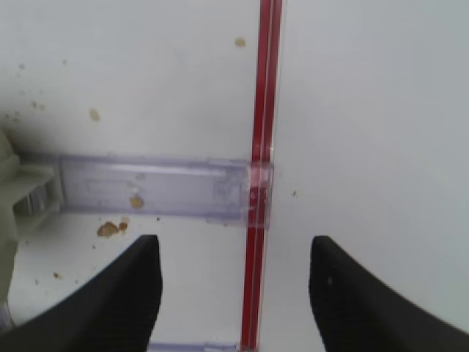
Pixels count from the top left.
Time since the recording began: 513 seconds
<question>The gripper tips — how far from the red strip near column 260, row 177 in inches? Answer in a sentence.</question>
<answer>The fingertips are 3.4 in from the red strip near column 260, row 177.</answer>
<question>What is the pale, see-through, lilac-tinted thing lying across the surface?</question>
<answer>A translucent strip</answer>
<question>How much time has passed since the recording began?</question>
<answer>513 seconds</answer>
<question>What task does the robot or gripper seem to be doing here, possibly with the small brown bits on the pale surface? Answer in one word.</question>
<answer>Cleaning</answer>
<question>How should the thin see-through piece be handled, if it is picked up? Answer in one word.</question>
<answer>Gently</answer>
